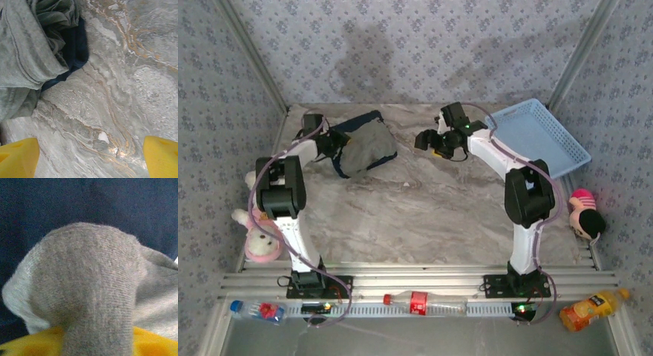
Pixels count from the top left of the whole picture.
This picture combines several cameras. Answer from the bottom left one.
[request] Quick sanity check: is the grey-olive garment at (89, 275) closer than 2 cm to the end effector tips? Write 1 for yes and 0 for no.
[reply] 0
